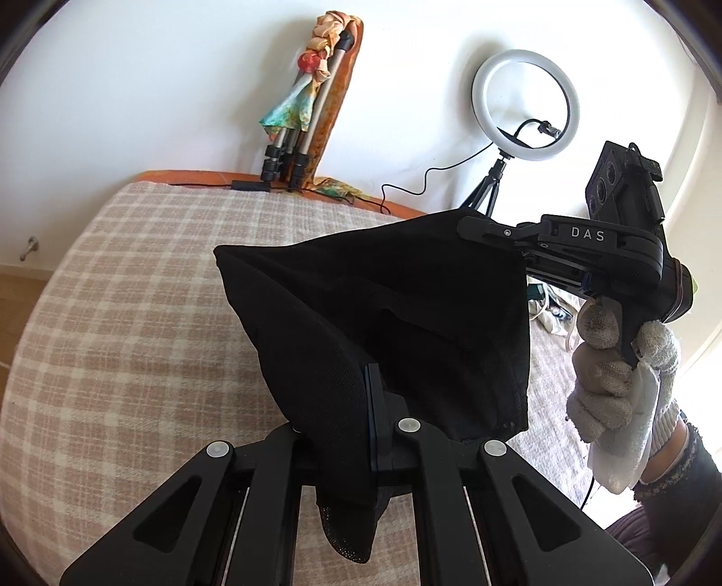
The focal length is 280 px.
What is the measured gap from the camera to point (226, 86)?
0.327 m

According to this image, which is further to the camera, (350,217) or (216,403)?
(350,217)

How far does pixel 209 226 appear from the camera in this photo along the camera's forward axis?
31.3cm

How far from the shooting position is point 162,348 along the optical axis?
0.187 m

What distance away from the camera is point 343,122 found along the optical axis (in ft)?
1.406

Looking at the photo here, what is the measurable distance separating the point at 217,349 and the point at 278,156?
336 mm

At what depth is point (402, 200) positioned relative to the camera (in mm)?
580

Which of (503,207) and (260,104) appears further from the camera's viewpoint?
(503,207)

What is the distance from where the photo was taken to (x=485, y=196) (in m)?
0.531

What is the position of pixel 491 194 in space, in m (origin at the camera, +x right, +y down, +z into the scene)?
(0.294, -0.228, 0.523)

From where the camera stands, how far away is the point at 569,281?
6.67 inches

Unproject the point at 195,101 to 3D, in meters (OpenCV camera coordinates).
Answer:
(-0.278, -0.344, 0.328)

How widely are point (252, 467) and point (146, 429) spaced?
15.0 cm

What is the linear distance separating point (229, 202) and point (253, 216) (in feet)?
0.171

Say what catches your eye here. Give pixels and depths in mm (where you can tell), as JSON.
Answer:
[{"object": "pink-and-cream checked blanket", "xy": [136, 338], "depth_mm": 181}, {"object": "small black knit garment", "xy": [384, 316]}]

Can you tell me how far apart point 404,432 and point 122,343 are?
23.4 cm

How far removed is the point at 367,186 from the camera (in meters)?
0.541

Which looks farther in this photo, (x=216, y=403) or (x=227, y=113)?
(x=227, y=113)
